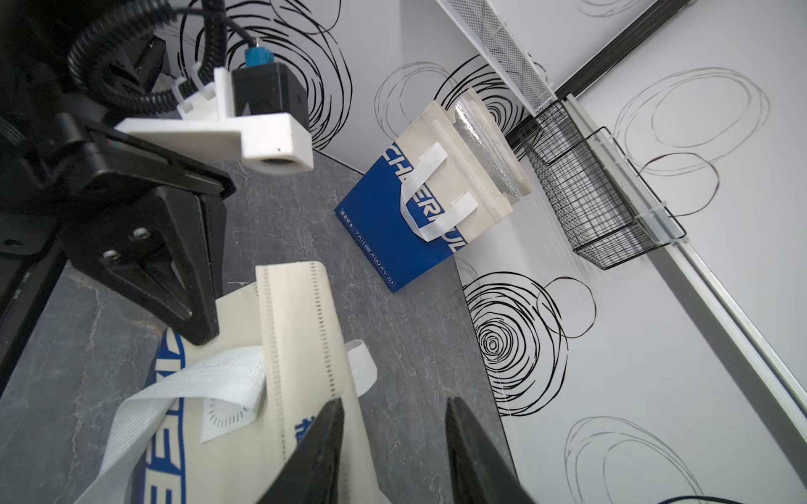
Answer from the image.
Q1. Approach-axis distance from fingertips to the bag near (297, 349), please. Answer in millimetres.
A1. Roughly 37 mm.

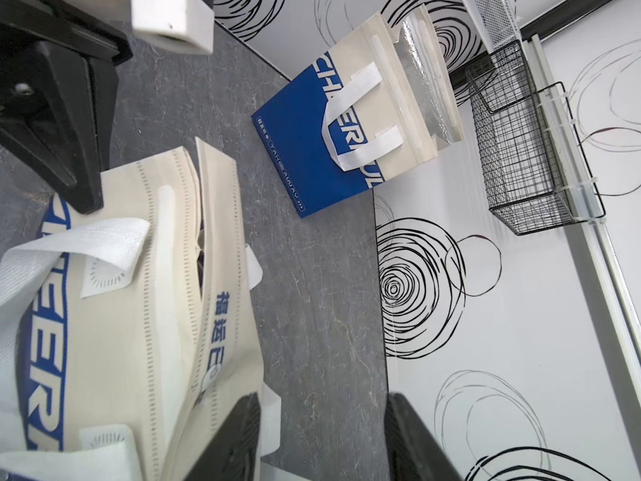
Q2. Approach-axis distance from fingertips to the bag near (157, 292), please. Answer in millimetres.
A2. Roughly 62 mm.

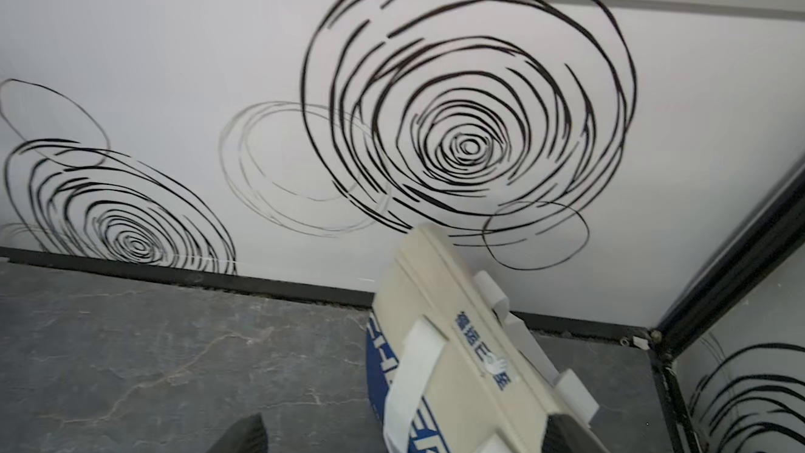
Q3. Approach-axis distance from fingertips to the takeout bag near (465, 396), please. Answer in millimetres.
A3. Roughly 126 mm.

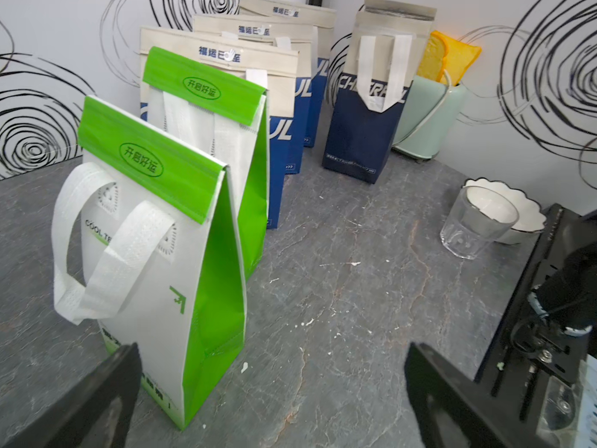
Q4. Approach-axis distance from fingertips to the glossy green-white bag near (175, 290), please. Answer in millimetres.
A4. Roughly 78 mm.

